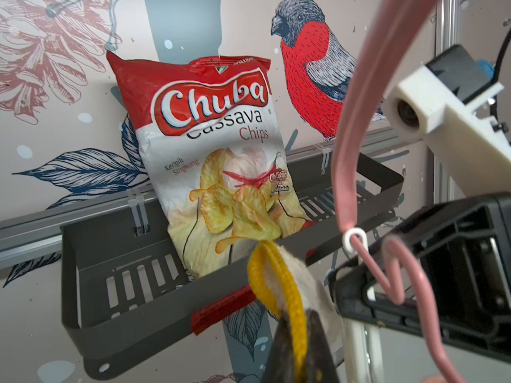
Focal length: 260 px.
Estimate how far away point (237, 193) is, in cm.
25.0
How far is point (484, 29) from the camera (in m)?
0.60
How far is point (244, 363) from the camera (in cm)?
46.9
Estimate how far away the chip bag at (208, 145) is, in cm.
27.9
